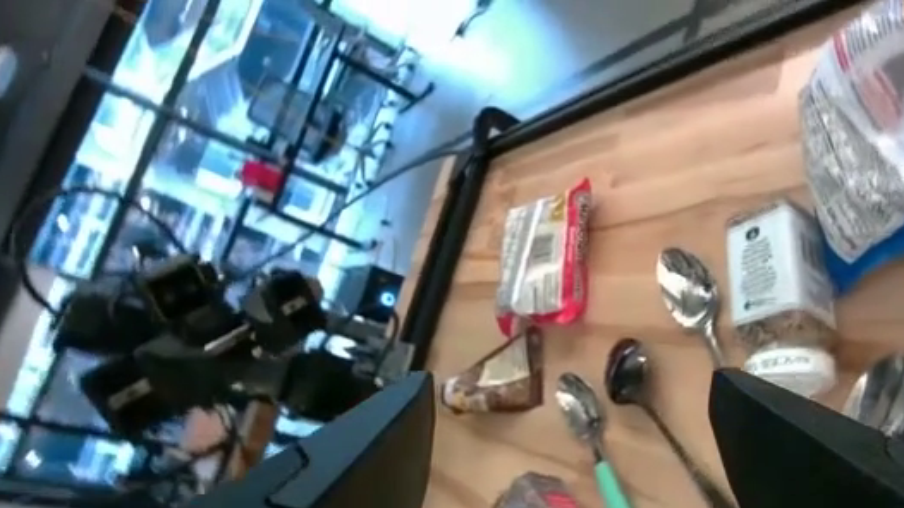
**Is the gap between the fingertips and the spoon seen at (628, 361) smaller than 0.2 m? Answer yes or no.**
No

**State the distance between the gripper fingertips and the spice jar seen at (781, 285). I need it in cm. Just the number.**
22.1

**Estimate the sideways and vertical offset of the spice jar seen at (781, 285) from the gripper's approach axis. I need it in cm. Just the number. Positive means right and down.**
(11.9, 3.7)

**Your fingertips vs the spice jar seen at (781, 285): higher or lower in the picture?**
Lower

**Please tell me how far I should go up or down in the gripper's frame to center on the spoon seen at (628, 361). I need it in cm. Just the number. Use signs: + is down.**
12.6

